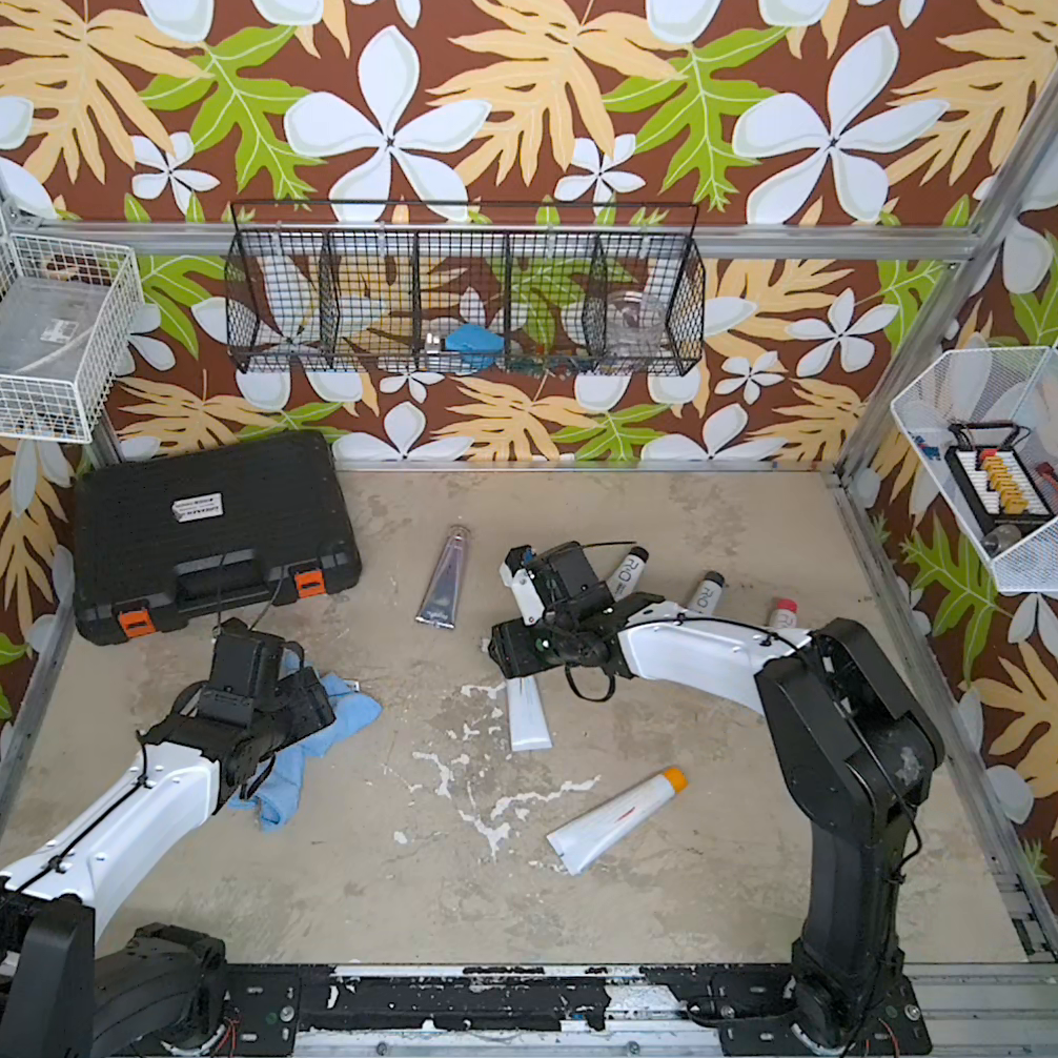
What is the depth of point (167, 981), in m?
0.612
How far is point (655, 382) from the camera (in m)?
1.158
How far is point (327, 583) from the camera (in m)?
1.048
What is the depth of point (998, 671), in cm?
93.5
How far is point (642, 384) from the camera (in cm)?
115.5
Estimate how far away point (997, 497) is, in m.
0.828
